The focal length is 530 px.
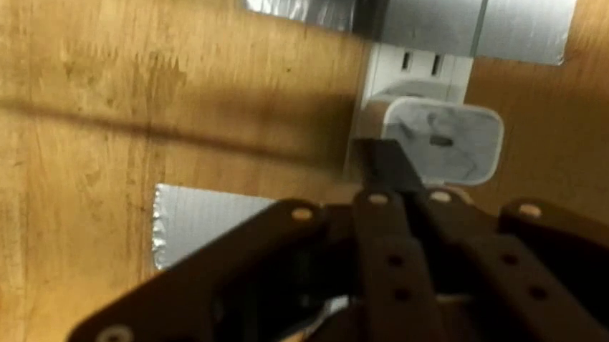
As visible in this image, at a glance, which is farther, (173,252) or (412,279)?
(173,252)

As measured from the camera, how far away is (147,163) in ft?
0.862

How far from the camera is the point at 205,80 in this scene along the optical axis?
250mm

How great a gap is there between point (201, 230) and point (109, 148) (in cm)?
6.2

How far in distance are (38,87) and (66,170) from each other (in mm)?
43

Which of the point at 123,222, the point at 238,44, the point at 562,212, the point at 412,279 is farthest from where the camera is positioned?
the point at 123,222

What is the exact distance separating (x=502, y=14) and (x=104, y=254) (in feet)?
0.758

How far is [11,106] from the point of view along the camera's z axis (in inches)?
10.00

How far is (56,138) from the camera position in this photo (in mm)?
259

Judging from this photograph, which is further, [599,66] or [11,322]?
[11,322]

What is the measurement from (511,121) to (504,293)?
182 mm

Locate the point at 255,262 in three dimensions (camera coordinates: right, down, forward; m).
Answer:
(-0.010, 0.018, 0.102)

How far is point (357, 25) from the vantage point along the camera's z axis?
24.1 centimetres

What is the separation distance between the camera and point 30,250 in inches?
10.89

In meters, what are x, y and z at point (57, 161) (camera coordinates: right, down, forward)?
(-0.124, -0.005, 0.262)

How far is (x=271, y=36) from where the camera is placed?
0.801 ft

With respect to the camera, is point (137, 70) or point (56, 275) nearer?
point (137, 70)

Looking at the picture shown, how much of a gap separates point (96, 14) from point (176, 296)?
192 mm

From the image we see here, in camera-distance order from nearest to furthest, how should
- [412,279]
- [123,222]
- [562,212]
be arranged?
[412,279] < [562,212] < [123,222]

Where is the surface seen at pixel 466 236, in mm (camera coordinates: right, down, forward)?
(34, 14, 112)

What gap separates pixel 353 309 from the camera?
0.096 metres

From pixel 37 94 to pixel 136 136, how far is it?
51 millimetres

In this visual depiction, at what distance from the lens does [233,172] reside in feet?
0.866
